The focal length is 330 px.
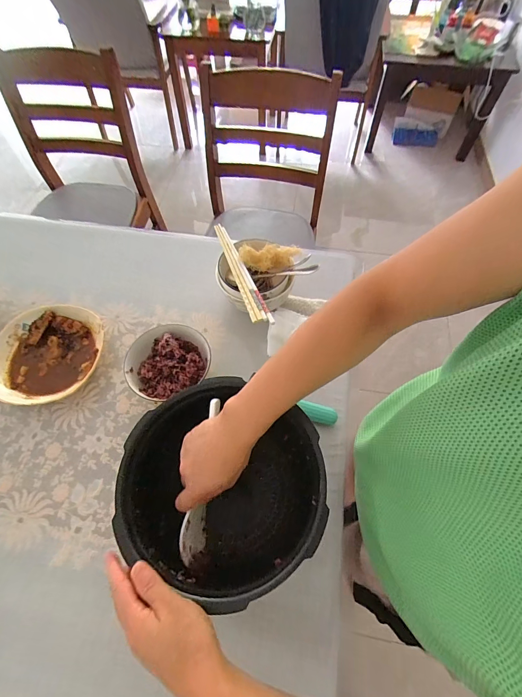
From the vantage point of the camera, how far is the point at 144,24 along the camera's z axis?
155.3cm

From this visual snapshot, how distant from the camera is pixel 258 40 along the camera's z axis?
167.3 cm

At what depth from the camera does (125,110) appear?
110.8cm

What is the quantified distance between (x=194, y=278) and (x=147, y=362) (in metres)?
0.23

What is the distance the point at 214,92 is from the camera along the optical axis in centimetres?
102.5

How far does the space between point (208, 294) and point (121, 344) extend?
19.5 cm

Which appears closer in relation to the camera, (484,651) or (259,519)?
(484,651)

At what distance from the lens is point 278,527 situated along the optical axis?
44.7 centimetres

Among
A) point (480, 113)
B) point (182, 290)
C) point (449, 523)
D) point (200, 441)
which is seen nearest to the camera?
point (449, 523)

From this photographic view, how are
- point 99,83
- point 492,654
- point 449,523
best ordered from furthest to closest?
point 99,83 → point 449,523 → point 492,654

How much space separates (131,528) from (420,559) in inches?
11.31

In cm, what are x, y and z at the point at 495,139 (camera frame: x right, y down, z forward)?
(140.4, -125.1, 194.9)

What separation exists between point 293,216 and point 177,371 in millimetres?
988

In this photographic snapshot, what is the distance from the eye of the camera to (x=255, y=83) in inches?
38.50

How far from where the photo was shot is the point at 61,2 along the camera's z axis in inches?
61.50

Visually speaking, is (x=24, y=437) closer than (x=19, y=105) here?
Yes

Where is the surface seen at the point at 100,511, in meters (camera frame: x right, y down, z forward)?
(-0.238, 0.241, 0.481)

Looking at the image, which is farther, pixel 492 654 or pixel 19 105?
pixel 19 105

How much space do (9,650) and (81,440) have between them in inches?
10.25

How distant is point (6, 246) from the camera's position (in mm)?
707

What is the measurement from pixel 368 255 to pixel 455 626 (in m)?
1.72

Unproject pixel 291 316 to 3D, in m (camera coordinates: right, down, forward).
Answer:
(0.058, -0.060, 0.615)

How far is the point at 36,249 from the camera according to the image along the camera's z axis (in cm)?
72.7
